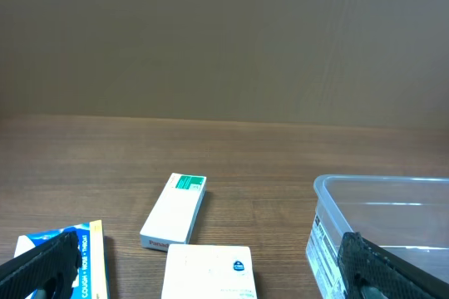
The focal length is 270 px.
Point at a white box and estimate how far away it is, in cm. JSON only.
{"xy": [169, 225], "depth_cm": 30.0}
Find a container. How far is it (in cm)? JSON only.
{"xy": [411, 213], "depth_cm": 29.7}
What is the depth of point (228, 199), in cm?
38.3
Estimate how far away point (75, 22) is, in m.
0.51
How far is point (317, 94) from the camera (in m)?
0.60
